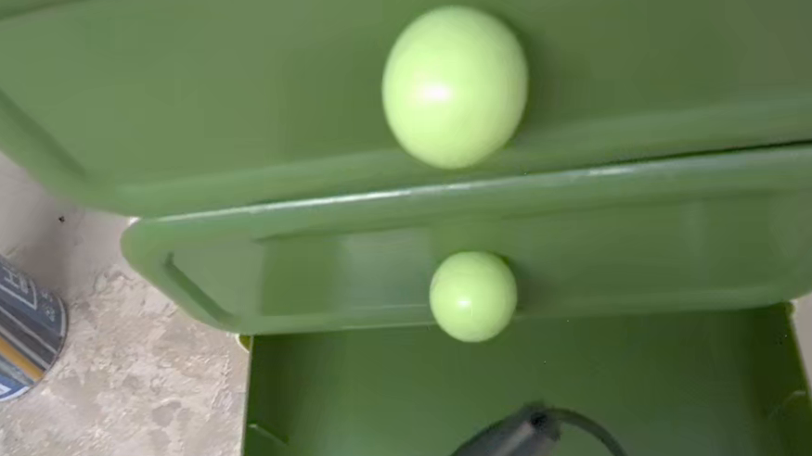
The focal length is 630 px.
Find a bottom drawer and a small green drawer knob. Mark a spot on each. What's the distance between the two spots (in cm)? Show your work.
Bottom drawer: pixel (738, 229), depth ≈ 15.8 cm
Small green drawer knob: pixel (453, 74), depth ≈ 10.1 cm
Offset in the image plane ≈ 8.1 cm
Depth offset = 15.8 − 10.1 = 5.7 cm
Distance = √(offset in the image plane² + depth offset²) = √(8.1² + 5.7²) = 9.9 cm
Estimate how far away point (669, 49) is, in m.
0.109
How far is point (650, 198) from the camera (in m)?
0.149
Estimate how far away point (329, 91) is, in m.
0.120
